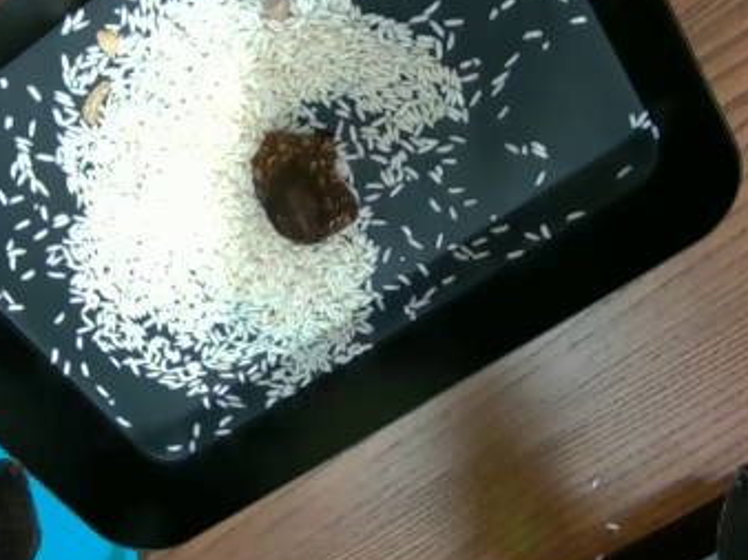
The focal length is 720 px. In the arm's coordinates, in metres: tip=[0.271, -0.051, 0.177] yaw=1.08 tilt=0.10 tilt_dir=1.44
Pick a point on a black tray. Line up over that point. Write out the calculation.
Black tray: at (653, 184)
Going straight down, the gripper lands at: (332, 144)
Error right in the image ~ 0.124 m
Error up in the image ~ -0.019 m
Image right, in the arm's axes = (cos(yaw), sin(yaw)) = (cos(1.08), sin(1.08)) = (0.471, 0.882)
Image up, in the arm's axes = (-sin(yaw), cos(yaw)) = (-0.882, 0.471)
Move = error right * image right + error up * image up = 0.124 * (0.471, 0.882) + (-0.019) * (-0.882, 0.471) = (0.075, 0.100) m
New position = tip + move = (0.271, -0.051) + (0.075, 0.100) = (0.346, 0.049) m
Length of the move = sqrt(0.075**2 + 0.100**2) = 0.125 m
Lined up already (within 0.02 m)? 0.125 >= 0.02, so no
